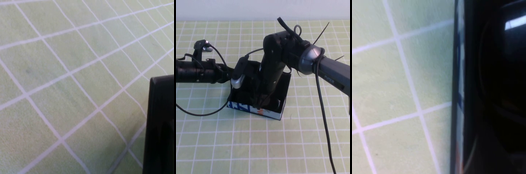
lens-to-surface at (4, 100) distance: 5.5 inches
distance camera to the surface at (100, 74): 8.2 inches
distance the surface at (88, 79) to the surface at (4, 100): 3.1 inches
the surface at (122, 139) camera depth: 7.0 inches
the surface at (121, 21) depth: 11.5 inches
depth at the surface at (88, 79): 7.7 inches
